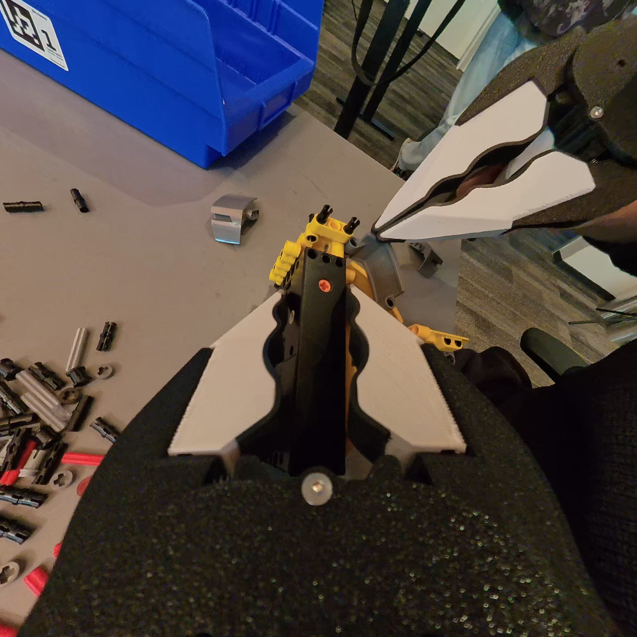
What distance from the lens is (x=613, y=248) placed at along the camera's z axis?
238 millimetres

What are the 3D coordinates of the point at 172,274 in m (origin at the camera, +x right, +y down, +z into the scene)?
(-0.097, -0.029, 0.178)

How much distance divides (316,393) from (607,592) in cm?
20.1

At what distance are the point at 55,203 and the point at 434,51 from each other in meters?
6.507

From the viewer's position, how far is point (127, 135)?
218 millimetres

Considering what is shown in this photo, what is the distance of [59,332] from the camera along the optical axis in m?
0.139

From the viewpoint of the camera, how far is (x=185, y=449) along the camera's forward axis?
2.46 inches

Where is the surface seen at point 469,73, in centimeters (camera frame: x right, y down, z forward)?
(64.7, -105.3, 114.7)

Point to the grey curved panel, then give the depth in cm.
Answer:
[381,265], 15.9 cm

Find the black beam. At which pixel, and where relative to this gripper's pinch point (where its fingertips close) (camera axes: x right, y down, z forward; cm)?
(322, 330), offset (0.2, 2.0, -2.5)

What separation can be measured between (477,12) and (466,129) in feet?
22.067

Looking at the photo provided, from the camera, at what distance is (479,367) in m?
0.406

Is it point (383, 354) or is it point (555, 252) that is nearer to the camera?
point (383, 354)

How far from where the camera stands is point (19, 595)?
9.8cm

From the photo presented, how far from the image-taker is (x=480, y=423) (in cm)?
6.9

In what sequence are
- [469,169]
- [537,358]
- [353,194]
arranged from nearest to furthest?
[469,169] → [353,194] → [537,358]

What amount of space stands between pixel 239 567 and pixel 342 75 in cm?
335.3

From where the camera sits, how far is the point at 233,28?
0.981ft

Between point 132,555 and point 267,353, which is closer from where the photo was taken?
point 132,555
